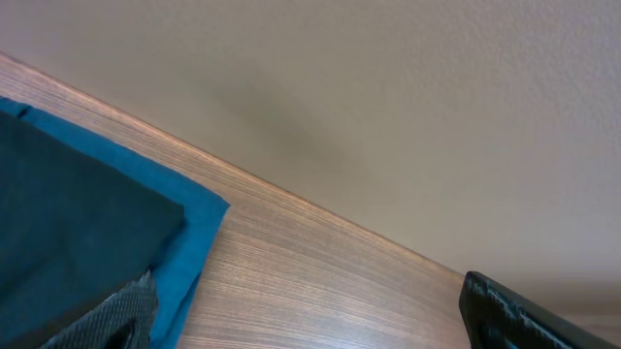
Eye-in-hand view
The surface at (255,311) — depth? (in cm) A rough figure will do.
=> Maybe 43 cm.
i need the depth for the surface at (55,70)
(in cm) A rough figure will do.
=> 38 cm from the camera.
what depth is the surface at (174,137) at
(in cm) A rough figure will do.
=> It's roughly 46 cm from the lens.
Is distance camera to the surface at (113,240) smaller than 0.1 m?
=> no
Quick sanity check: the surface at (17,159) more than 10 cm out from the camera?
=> yes
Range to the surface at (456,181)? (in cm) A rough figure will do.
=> That's 43 cm.
